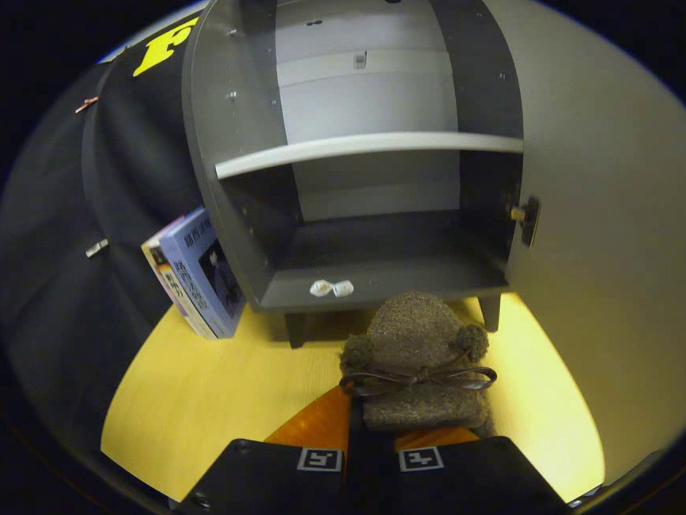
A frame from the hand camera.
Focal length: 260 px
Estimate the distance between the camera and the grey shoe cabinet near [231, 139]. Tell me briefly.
27.4 centimeters or so.
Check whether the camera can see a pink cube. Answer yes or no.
no
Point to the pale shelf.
[366, 145]
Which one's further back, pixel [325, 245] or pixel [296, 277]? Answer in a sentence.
Pixel [325, 245], it's more distant.
